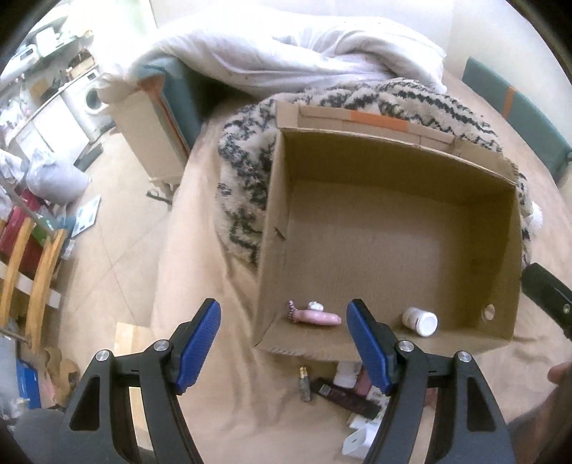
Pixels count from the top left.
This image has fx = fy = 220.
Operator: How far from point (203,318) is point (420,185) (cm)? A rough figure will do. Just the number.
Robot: 26
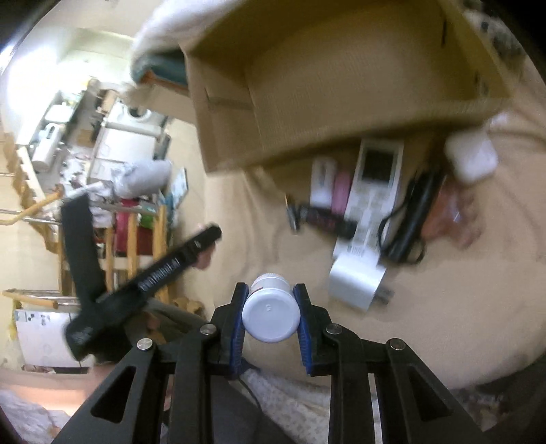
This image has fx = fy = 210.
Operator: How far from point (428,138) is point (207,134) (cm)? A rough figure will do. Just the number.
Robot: 23
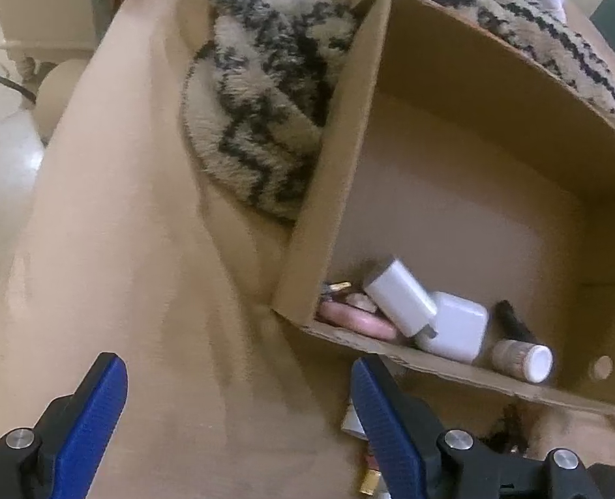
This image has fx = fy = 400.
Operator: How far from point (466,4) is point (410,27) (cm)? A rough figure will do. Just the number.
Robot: 24
